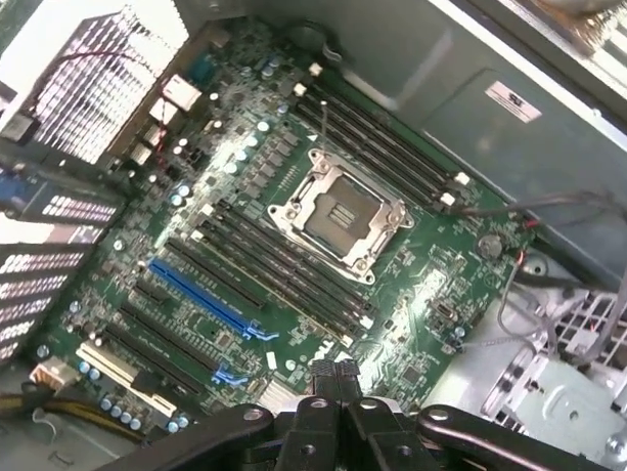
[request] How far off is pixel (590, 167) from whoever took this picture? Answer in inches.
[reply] That's 9.0 in.
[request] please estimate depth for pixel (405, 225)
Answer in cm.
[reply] 32.8 cm from the camera.
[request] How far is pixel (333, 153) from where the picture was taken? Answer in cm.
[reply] I'd estimate 32.5 cm.
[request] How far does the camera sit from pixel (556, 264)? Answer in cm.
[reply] About 35.5 cm.
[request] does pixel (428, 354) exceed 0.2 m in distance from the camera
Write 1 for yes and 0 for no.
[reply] 1
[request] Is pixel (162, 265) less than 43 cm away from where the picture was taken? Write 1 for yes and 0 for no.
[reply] 1
